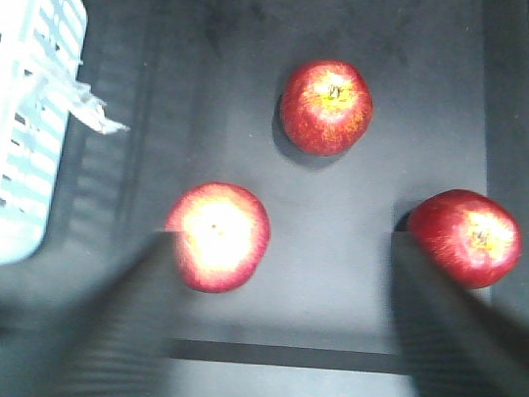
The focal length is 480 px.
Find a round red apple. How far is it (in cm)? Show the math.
Position in the image: (221, 220)
Endpoints: (203, 184), (238, 286)
Apparent size = √((238 − 203)² + (286 − 184)²) = 108 px
Physical size ≈ 7.8 cm
Depth = focal length × physical size ÷ apparent size = 480 × 7.8 ÷ 108 = 34.7 cm
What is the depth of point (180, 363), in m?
0.327
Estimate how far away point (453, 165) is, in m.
0.430
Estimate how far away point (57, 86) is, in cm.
27.7
